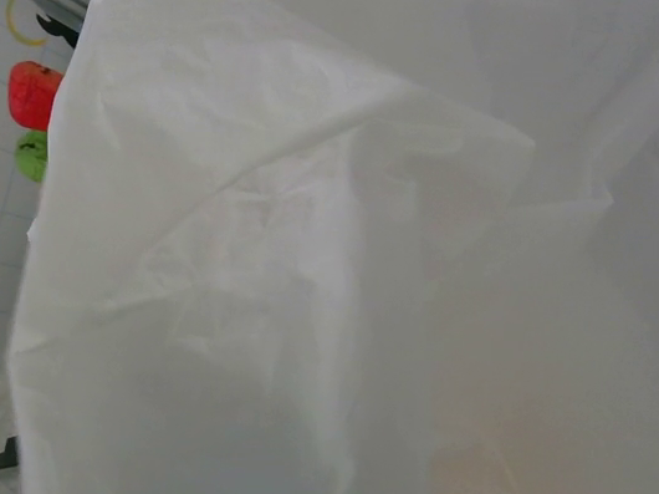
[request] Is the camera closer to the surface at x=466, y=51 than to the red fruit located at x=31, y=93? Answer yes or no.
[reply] Yes.
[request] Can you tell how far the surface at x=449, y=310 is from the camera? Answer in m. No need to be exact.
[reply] Somewhere near 0.24 m.
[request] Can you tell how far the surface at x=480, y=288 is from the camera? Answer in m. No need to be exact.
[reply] Maybe 0.24 m.
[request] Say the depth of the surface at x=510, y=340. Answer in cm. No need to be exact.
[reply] Estimated at 23 cm.
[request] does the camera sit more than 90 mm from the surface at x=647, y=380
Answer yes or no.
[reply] Yes.
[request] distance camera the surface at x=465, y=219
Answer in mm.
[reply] I'd estimate 248 mm.
